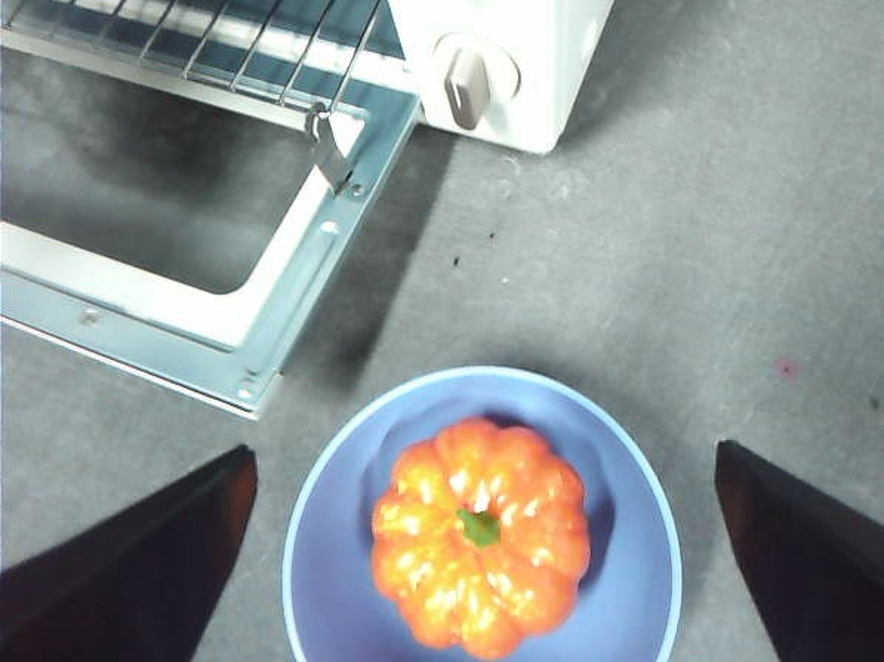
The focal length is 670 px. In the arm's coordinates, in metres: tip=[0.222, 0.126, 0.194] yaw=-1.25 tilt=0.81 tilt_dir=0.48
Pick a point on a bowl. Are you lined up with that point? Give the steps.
Bowl: at (622, 470)
Going straight down, the gripper lands at: (537, 529)
Gap right in the picture ≈ 0.031 m
Gap up in the picture ≈ 0.022 m
Picture right, in the arm's axes = (cos(yaw), sin(yaw)) = (cos(-1.25), sin(-1.25)) = (0.315, -0.949)
Picture up, in the arm's axes = (-sin(yaw), cos(yaw)) = (0.949, 0.315)
Move = gap right × picture right + gap up × picture up = 0.031 × (0.315, -0.949) + 0.022 × (0.949, 0.315) = (0.031, -0.022) m
Goal = tip + move = (0.222, 0.126) + (0.031, -0.022) = (0.253, 0.104) m
Length of the move = √(0.031² + (-0.022)²) = 0.038 m
Lined up (within 0.02 m)? 0.038 ≥ 0.02, so no
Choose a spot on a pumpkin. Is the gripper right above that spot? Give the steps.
Pumpkin: at (477, 551)
Going straight down, the gripper lands at: (537, 529)
Gap right in the picture ≈ -0.020 m
Gap up in the picture ≈ -0.007 m
Picture right, in the arm's axes = (cos(yaw), sin(yaw)) = (cos(-1.25), sin(-1.25)) = (0.315, -0.949)
Picture up, in the arm's axes = (-sin(yaw), cos(yaw)) = (0.949, 0.315)
Move = gap right × picture right + gap up × picture up = -0.020 × (0.315, -0.949) + (-0.007) × (0.949, 0.315) = (-0.013, 0.017) m
Goal = tip + move = (0.222, 0.126) + (-0.013, 0.017) = (0.209, 0.143) m
Length of the move = √((-0.013)² + 0.017²) = 0.021 m
Lined up (within 0.02 m)? 0.021 ≥ 0.02, so no
